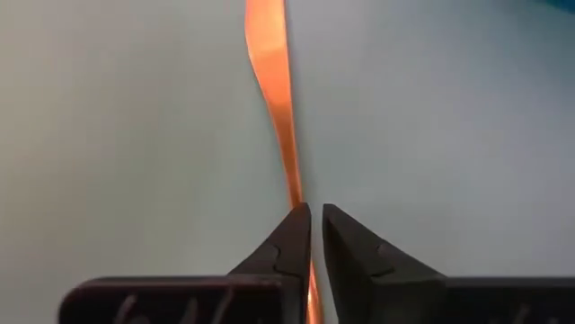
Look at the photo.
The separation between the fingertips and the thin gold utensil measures 2.7in.
